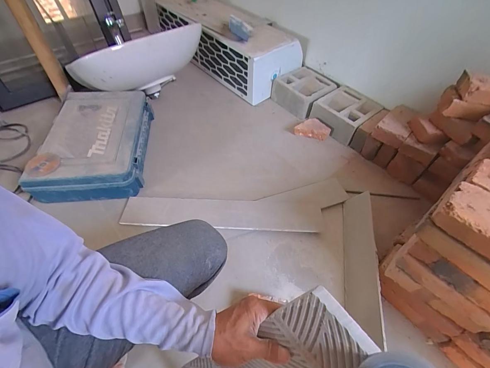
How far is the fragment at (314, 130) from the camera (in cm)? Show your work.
Opposite edges: (294, 126), (329, 134)
True size ≈ 14.8 cm
Apparent size = √((329 - 294)² + (134 - 126)²) = 36 px
Focal length ≈ 250 px
Depth = focal length × true size / apparent size = 250 × 14.8 / 36 = 102.8 cm
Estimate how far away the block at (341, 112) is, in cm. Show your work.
Opposite edges: (369, 98), (332, 137)
True size ≈ 23.1 cm
Apparent size = √((369 - 332)² + (137 - 98)²) = 54 px
Depth = focal length × true size / apparent size = 250 × 23.1 / 54 = 106.9 cm
